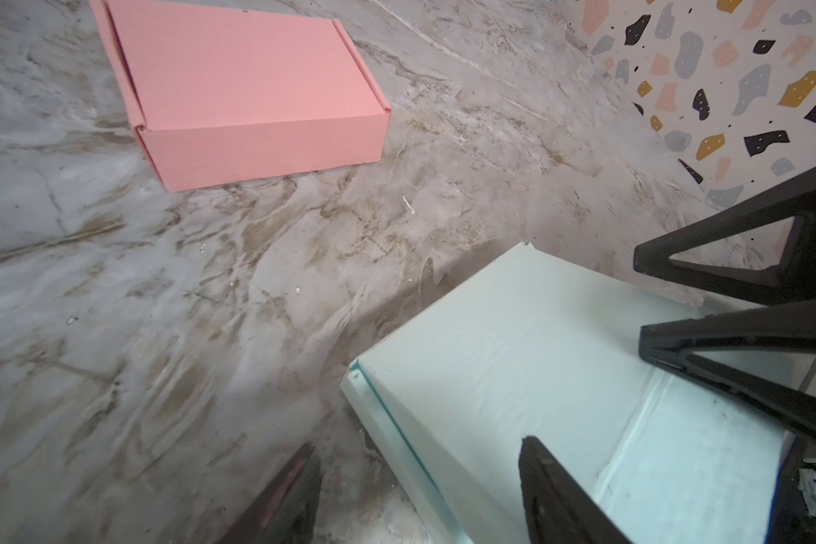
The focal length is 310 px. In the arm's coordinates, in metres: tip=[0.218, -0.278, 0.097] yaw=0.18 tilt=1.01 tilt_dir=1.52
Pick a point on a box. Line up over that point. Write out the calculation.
Box: pixel (532, 376)
Spot straight below the gripper: (361, 464)
Error right in the picture ≈ 0.055 m
Error up in the picture ≈ 0.031 m
Picture right, in the arm's axes = (cos(yaw), sin(yaw)) = (cos(0.18), sin(0.18)) = (0.984, 0.179)
Picture up, in the arm's axes = (-sin(yaw), cos(yaw)) = (-0.179, 0.984)
Move = error right × picture right + error up × picture up = 0.055 × (0.984, 0.179) + 0.031 × (-0.179, 0.984) = (0.049, 0.040) m
New position = tip + move = (0.218, -0.278) + (0.049, 0.040) = (0.267, -0.238) m
Length of the move = √(0.049² + 0.040²) = 0.063 m
Lined up before the move (within 0.02 m)? 0.063 ≥ 0.02, so no
